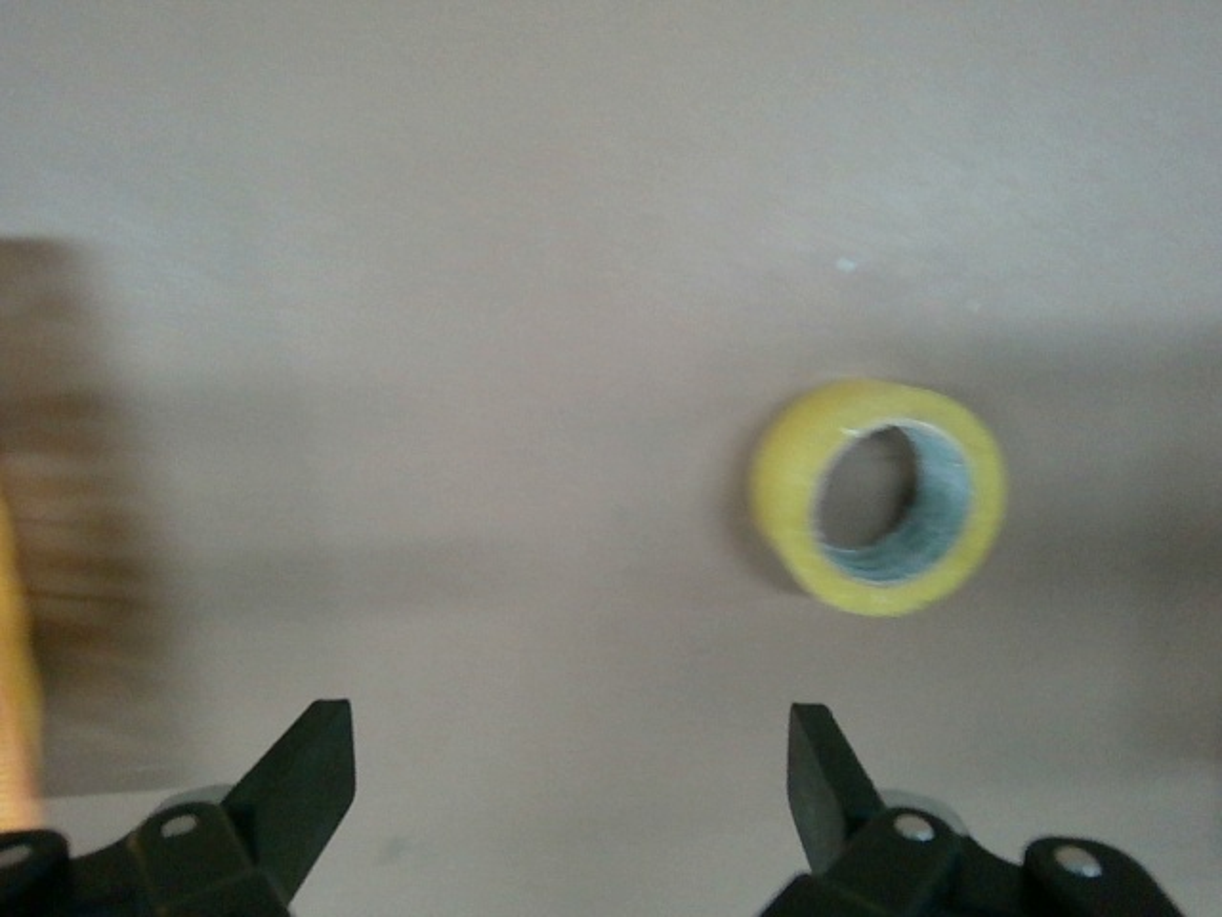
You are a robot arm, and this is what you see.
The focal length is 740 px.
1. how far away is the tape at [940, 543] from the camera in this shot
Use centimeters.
About 36.8 cm from the camera.
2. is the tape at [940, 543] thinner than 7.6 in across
Yes.
